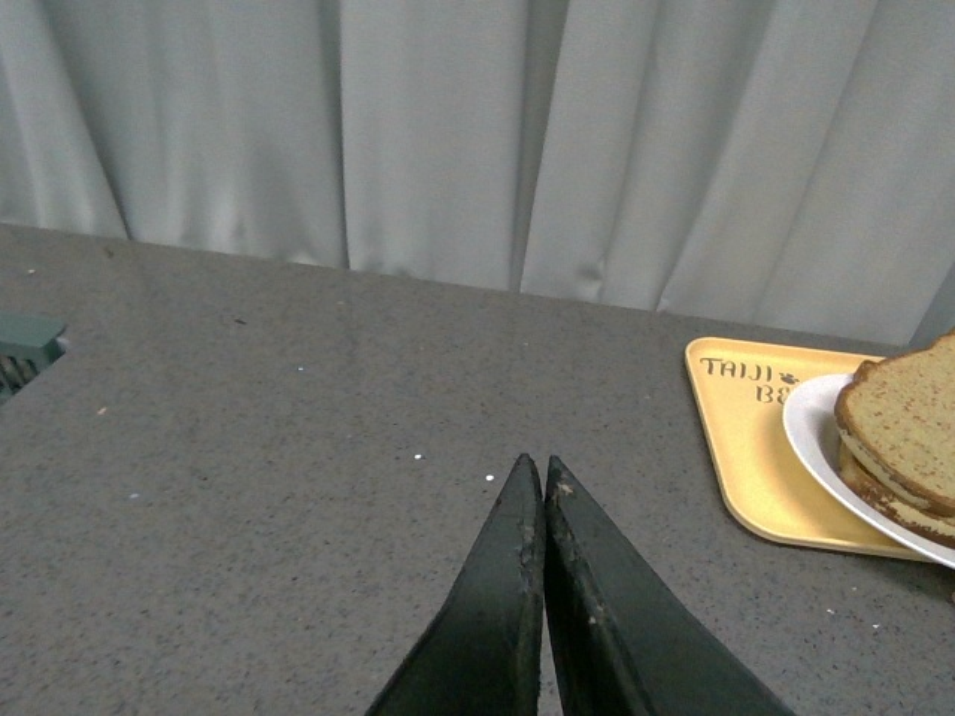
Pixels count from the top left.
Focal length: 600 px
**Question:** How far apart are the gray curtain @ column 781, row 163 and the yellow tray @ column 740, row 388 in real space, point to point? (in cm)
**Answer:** About 19.1 centimeters.

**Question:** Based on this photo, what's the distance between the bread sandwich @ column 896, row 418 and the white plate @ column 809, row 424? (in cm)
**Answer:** Looks like 5.9 centimeters.

